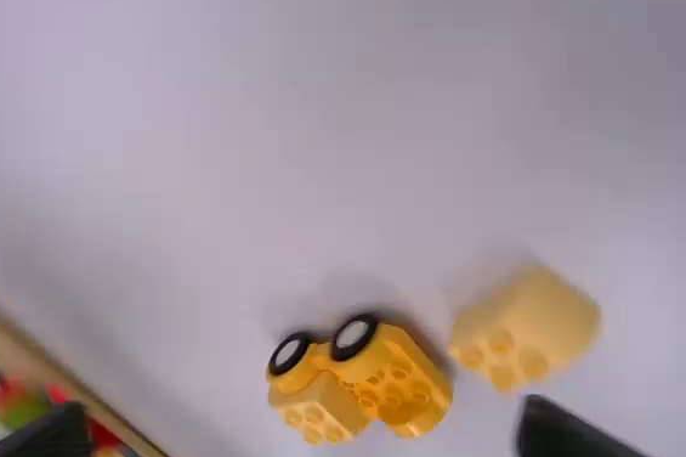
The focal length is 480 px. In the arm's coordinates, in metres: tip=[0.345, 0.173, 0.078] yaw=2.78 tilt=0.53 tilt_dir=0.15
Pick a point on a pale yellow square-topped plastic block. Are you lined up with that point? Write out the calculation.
Pale yellow square-topped plastic block: at (522, 334)
Where the gripper would land: (444, 166)
Error right in the picture ~ 0.044 m
Error up in the picture ~ -0.054 m
Picture right, in the arm's axes = (cos(yaw), sin(yaw)) = (cos(2.78), sin(2.78)) = (-0.935, 0.354)
Picture up, in the arm's axes = (-sin(yaw), cos(yaw)) = (-0.354, -0.935)
Move = error right * picture right + error up * picture up = 0.044 * (-0.935, 0.354) + (-0.054) * (-0.354, -0.935) = (-0.022, 0.066) m
New position = tip + move = (0.345, 0.173) + (-0.022, 0.066) = (0.323, 0.239) m
Length of the move = sqrt((-0.022)**2 + 0.066**2) = 0.070 m
Lined up (within 0.02 m)? 0.070 >= 0.02, so no
